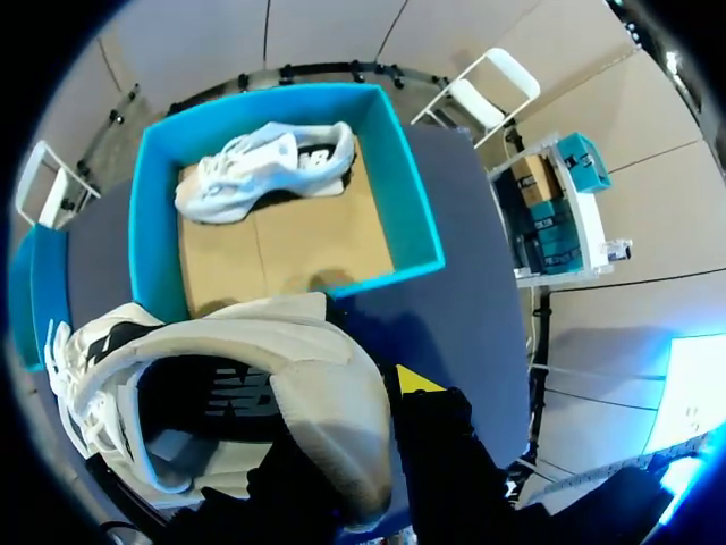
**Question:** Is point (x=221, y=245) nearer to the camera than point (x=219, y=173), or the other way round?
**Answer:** Point (x=219, y=173)

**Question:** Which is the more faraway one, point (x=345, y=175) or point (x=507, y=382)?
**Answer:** Point (x=507, y=382)

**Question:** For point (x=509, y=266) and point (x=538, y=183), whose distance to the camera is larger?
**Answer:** Point (x=538, y=183)

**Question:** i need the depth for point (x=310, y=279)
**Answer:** 36.1 centimetres

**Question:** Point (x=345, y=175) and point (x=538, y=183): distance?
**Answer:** 118.8 centimetres

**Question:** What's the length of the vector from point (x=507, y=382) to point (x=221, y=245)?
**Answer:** 66.3 centimetres

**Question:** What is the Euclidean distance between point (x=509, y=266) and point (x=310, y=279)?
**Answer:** 44.9 centimetres

